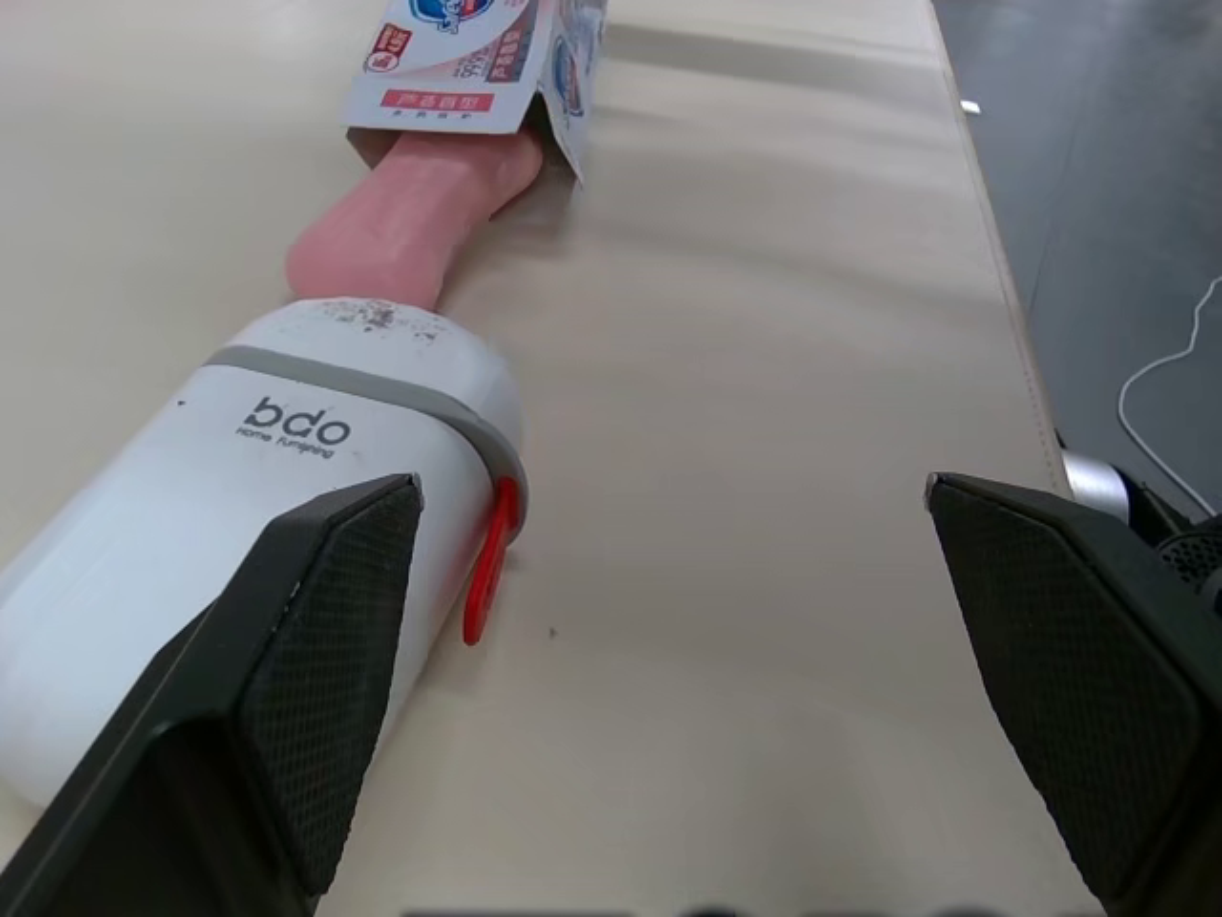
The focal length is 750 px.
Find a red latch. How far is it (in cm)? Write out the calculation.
Pixel: (485, 577)
Edges: (469, 644), (513, 480)
Span in the image = √((513 - 469)² + (644 - 480)²) = 170 px
Actual span ≈ 3.3 cm
Depth = focal length · actual span / span in the image = 750 · 3.3 / 170 = 14.6 cm
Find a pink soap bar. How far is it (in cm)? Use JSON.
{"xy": [388, 243], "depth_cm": 21.6}
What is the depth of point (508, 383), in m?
0.163
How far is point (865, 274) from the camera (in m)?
0.263
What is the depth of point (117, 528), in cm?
11.7
